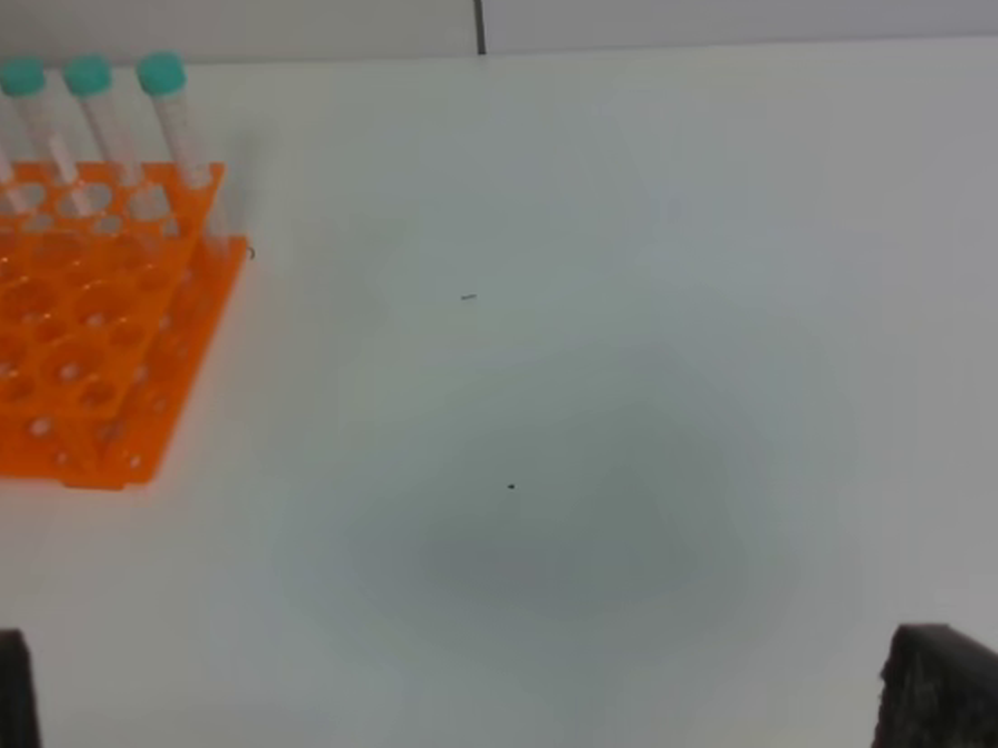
In the pointing direction, the distance still to close between the jaws and the rack at x=4, y=349 is 0.37 m.
Measured sideways from the fingers, the position of the rack at x=4, y=349 is 0.19 m left.
